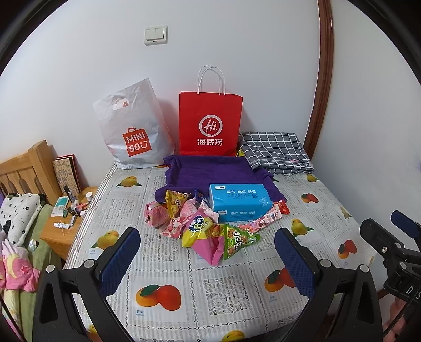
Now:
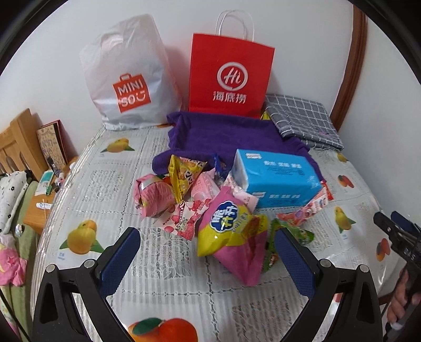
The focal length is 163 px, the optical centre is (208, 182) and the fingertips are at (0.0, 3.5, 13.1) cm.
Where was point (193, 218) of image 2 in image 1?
[179, 226]
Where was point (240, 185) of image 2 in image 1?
[210, 207]
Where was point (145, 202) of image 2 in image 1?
[151, 217]
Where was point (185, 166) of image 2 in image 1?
[175, 196]
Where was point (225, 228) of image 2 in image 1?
[196, 230]
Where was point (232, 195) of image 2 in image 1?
[203, 212]
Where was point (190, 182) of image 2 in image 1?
[179, 206]
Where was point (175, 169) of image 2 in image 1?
[169, 198]
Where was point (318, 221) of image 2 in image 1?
[274, 229]
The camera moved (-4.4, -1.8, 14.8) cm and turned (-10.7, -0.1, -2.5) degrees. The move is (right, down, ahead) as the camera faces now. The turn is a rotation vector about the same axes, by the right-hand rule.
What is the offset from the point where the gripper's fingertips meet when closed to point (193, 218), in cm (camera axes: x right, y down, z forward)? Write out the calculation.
Match in image 1: (179, 226)
Lens distortion: too large to triangulate
Depth by eye ≈ 20.5 cm
Right of the camera = (x − centre x) × depth / focal length = (193 − 208) × 20.5 / 163 = -1.9 cm
Down from the camera = (y − centre y) × depth / focal length = (218 − 182) × 20.5 / 163 = 4.5 cm
From the fingertips = (right, down, depth) − fingertips = (-1.9, 4.5, 20.5) − (0.0, 3.5, 13.1) = (-1.9, 1.0, 7.4) cm
Between the fingers? no
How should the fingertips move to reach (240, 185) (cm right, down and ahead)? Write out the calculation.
Match in image 1: (210, 207)
Lens distortion: small
With the camera's turn undone = (210, 207) rotated by (10.7, 0.1, 2.5) degrees = (210, 176)
Disparity in x = 210 − 240 = -30 px
Pixels from centre = 210 − 208 = 2 px
Depth = (focal length × move right − pixels from centre × move ahead) / disparity = (163 × (-4.4) − 2 × 14.8) / (-30) = (-717.2 − 29.6) / (-30) = -746.8 / (-30) = 24.9 cm
Right of the camera = (x − centre x) × depth / focal length = (240 − 208) × 24.9 / 163 = 4.9 cm
Down from the camera = (y − centre y) × depth / focal length = (185 − 182) × 24.9 / 163 = 0.5 cm
From the fingertips = (right, down, depth) − fingertips = (4.9, 0.5, 24.9) − (0.0, 3.5, 13.1) = (4.9, -3.0, 11.8) cm
Between the fingers? no
